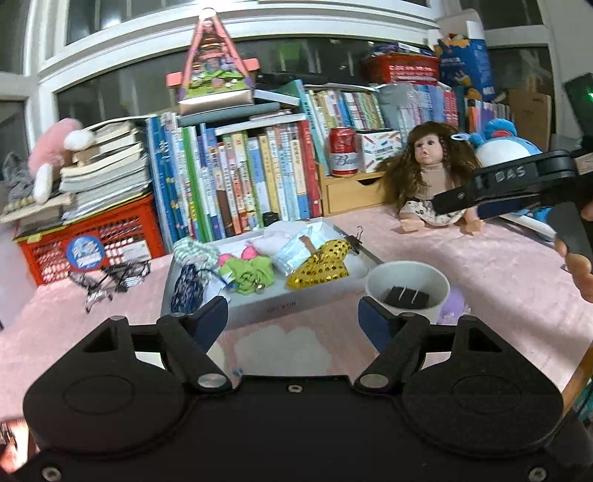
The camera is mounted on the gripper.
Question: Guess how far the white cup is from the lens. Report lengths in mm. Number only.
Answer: 246

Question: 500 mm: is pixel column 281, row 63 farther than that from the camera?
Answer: yes

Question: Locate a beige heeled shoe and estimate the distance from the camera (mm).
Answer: beige heeled shoe not visible

